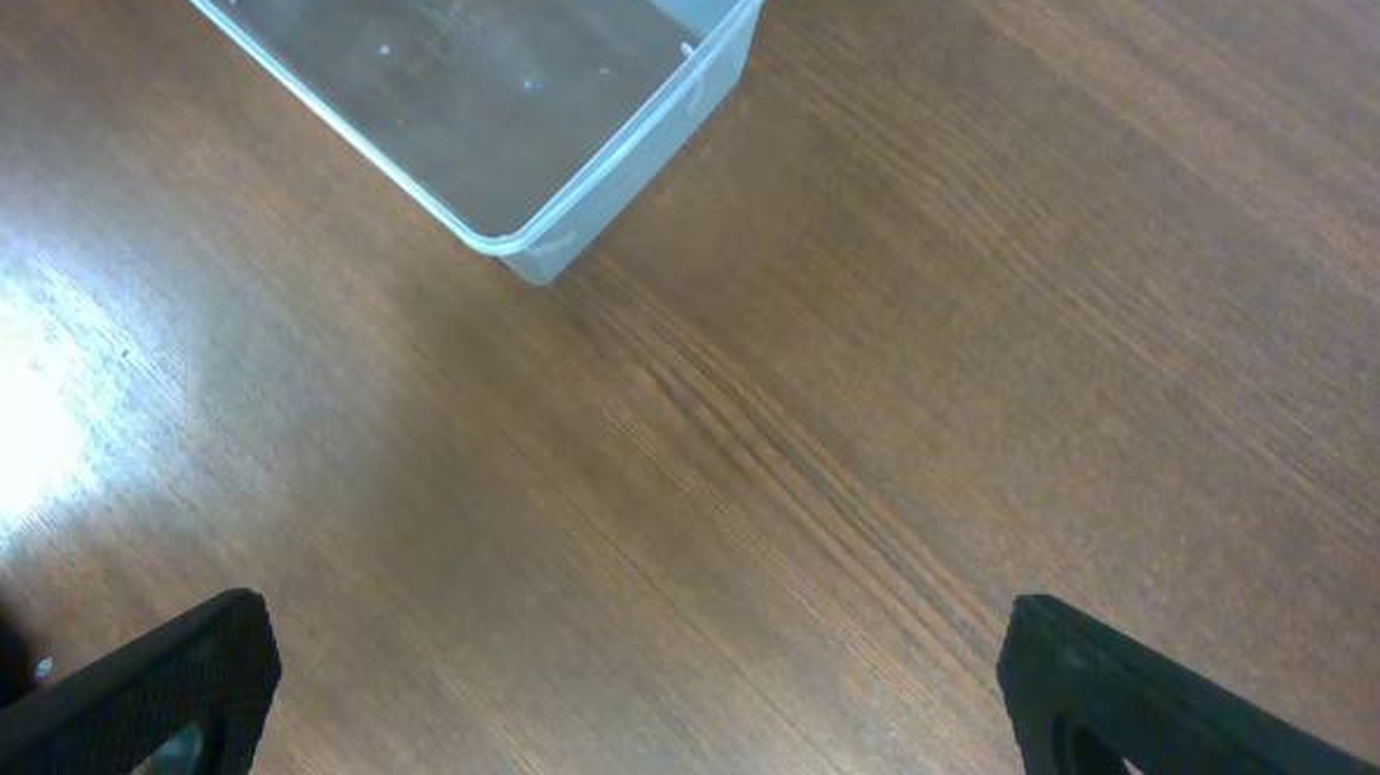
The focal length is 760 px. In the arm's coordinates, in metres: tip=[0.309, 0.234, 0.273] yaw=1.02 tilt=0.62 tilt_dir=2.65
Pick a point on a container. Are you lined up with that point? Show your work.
Container: pixel (514, 59)
Where the gripper would land if lowered vertically: (654, 533)
Offset right in the image: about -0.079 m
Offset up in the image: about 0.255 m
Image right, in the arm's axes = (cos(yaw), sin(yaw)) = (cos(1.02), sin(1.02)) = (0.523, 0.852)
Image up, in the arm's axes = (-sin(yaw), cos(yaw)) = (-0.852, 0.523)
Move = offset right * image right + offset up * image up = -0.079 * (0.523, 0.852) + 0.255 * (-0.852, 0.523) = (-0.259, 0.066) m
Goal = tip + move = (0.309, 0.234) + (-0.259, 0.066) = (0.050, 0.300) m
Distance to move = sqrt((-0.259)^2 + 0.066^2) = 0.267 m
Lined up (within 0.02 m)? 0.267 >= 0.02, so no
